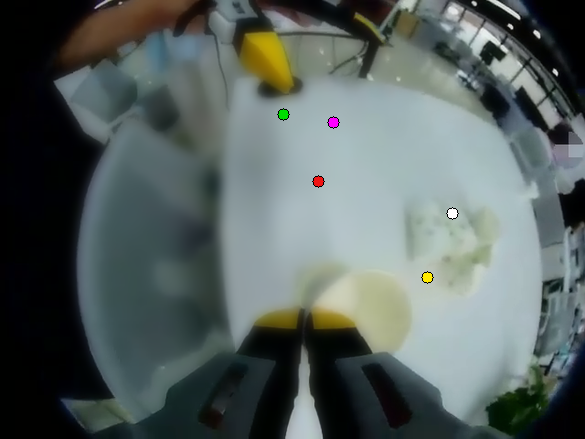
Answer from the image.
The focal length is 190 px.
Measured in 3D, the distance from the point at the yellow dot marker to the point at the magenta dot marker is 34cm.
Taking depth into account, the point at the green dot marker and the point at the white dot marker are 36cm apart.
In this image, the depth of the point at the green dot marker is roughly 34cm.
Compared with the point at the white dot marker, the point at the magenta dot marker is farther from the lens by 8cm.
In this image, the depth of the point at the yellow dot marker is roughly 27cm.
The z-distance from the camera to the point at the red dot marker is 30cm.
